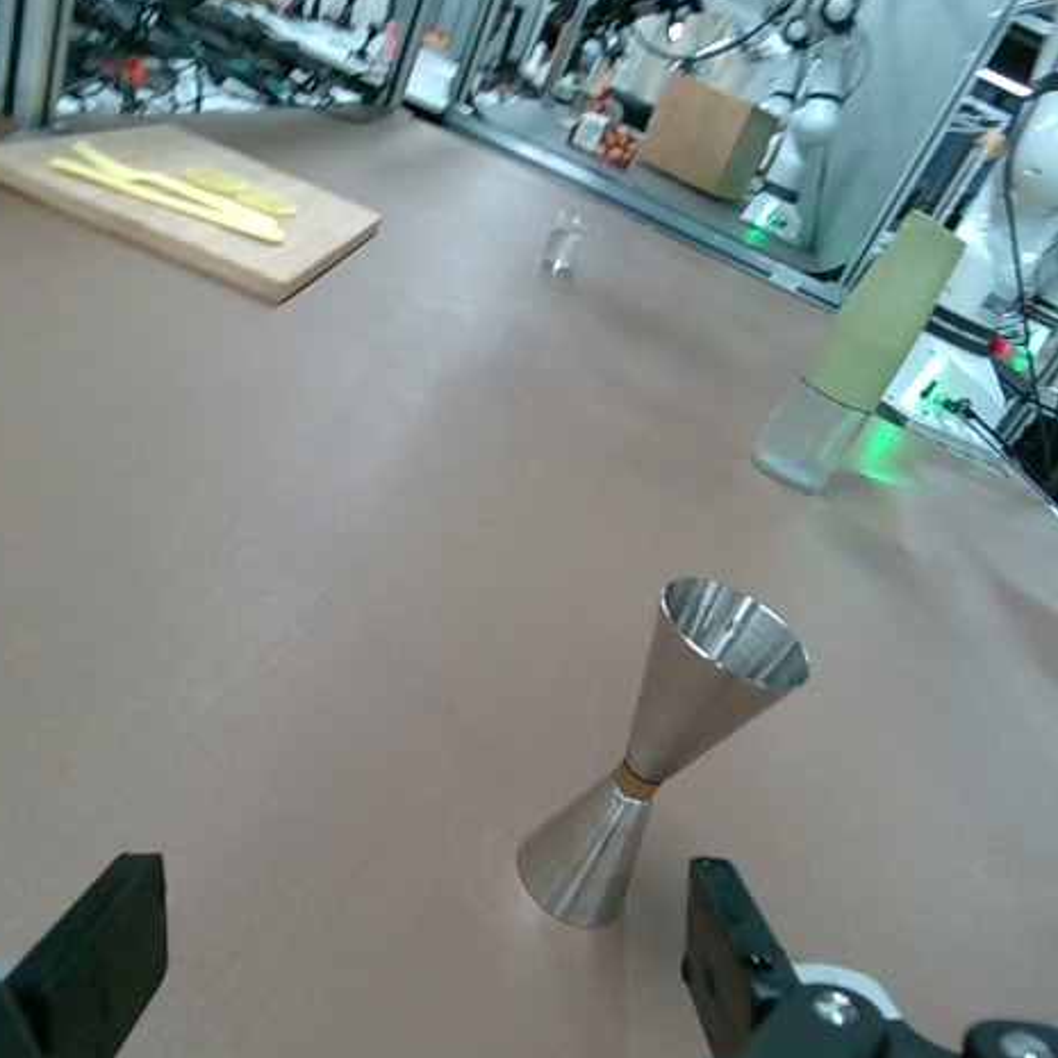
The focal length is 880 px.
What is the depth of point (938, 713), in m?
0.523
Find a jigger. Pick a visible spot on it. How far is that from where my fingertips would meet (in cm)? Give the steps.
Where the fingertips would meet: at (431, 875), depth ~ 16.4 cm
Jigger: at (663, 749), depth ~ 26.3 cm
Ahead = object depth - fingertip depth = 26.3 - 16.4 = 9.9 cm
Right of the fingertips ~ 6.3 cm
Down from the fingertips ~ 0.0 cm
Total distance = sqrt(ahead**2 + right**2 + down**2) = sqrt(9.9**2 + 6.3**2 + 0.0**2) = 11.7 cm
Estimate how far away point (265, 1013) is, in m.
0.229
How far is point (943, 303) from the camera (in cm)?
115.0
